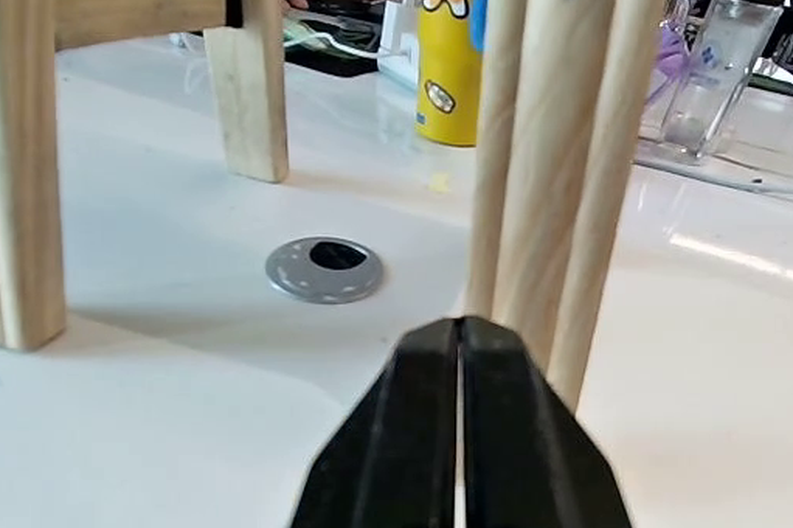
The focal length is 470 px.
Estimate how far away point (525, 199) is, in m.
0.11
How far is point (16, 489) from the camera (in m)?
0.13
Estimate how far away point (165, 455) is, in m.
0.15
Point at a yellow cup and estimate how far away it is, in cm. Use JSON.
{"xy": [450, 61], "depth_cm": 40.0}
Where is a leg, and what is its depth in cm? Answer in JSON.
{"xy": [244, 56], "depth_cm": 25.4}
